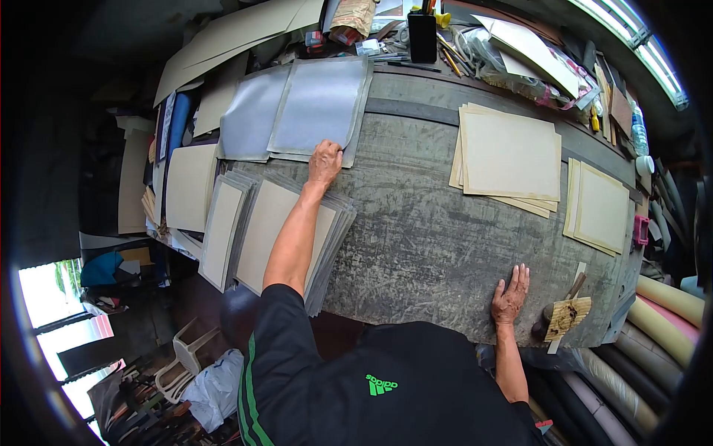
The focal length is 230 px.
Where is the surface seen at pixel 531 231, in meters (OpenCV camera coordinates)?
(0.448, -0.009, 0.491)

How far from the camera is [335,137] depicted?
0.566m

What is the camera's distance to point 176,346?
129.7cm

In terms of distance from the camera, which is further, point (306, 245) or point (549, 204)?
point (549, 204)

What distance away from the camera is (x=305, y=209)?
44.1 cm

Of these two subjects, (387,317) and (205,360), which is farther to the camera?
(205,360)

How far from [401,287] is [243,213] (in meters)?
0.479

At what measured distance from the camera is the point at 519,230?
19.67 inches

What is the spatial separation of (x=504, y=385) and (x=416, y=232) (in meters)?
0.433

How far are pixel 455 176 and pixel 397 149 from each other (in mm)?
160

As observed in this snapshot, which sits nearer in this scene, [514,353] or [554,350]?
[514,353]

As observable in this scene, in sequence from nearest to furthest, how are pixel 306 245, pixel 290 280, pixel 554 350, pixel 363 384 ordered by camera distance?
pixel 363 384 < pixel 290 280 < pixel 306 245 < pixel 554 350

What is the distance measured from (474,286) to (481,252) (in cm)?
9.1

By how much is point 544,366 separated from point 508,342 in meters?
1.114

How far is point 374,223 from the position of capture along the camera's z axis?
1.893 ft

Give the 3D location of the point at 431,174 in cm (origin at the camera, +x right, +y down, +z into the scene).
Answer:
(16.7, -14.8, 53.6)

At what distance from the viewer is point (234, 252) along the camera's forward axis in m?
0.596

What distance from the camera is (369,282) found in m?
0.590

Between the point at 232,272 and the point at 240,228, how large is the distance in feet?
0.466

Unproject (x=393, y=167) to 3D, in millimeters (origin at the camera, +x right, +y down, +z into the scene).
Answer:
(73, -169, 553)

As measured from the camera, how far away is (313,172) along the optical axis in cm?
48.9

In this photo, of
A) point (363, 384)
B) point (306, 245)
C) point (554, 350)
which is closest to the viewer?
point (363, 384)

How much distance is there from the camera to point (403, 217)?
560mm
